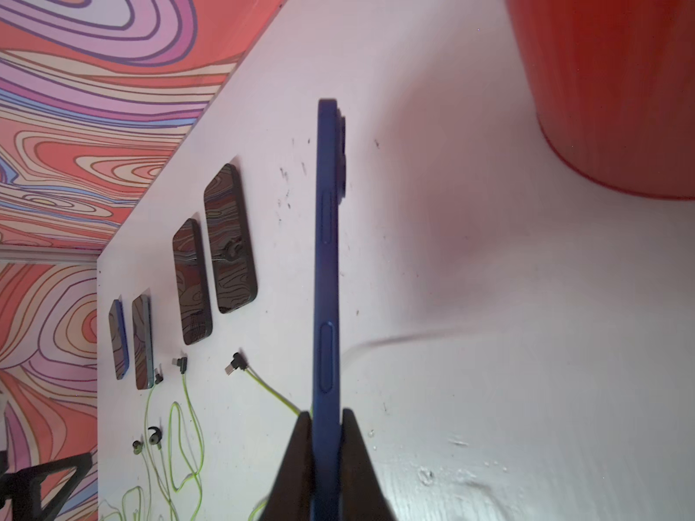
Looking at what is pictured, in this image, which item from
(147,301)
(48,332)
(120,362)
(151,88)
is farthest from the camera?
(48,332)

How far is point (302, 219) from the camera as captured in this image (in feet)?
0.837

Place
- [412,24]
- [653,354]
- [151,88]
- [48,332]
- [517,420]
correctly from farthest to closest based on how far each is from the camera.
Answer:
[48,332] > [151,88] > [412,24] > [517,420] > [653,354]

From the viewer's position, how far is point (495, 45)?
0.165 meters

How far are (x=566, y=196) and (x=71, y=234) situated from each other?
0.986m

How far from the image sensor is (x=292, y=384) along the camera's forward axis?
25.4 centimetres

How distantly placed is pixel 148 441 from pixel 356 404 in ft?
1.476

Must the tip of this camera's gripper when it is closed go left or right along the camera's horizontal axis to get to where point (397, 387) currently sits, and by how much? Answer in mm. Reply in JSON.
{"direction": "right", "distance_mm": 37}

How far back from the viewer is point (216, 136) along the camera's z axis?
36.2 centimetres

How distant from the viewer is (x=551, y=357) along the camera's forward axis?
0.472 feet

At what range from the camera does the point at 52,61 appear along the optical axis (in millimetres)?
324

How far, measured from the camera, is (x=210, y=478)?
0.332 metres

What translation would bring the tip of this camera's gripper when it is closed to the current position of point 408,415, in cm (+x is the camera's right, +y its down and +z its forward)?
(4.3, 4.0, 9.1)

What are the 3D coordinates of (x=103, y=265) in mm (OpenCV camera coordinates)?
(-635, 12, 716)

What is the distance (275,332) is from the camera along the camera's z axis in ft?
0.891

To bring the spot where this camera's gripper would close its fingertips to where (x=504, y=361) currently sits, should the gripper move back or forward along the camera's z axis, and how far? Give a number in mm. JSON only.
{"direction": "forward", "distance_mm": 60}

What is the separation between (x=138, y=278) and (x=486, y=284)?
0.601 m

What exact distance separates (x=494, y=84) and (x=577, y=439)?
0.168m

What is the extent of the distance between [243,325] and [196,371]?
125 mm

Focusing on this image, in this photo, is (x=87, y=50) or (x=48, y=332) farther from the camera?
(x=48, y=332)

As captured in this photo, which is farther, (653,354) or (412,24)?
(412,24)

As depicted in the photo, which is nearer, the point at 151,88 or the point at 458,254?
the point at 458,254

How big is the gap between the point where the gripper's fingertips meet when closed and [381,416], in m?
0.117

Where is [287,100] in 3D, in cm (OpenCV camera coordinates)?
(-5.9, -14.4, 27.7)

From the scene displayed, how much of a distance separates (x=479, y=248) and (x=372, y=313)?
3.13 inches

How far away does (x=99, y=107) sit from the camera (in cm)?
39.2

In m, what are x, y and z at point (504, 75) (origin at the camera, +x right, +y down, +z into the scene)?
(0.083, -0.092, 0.162)
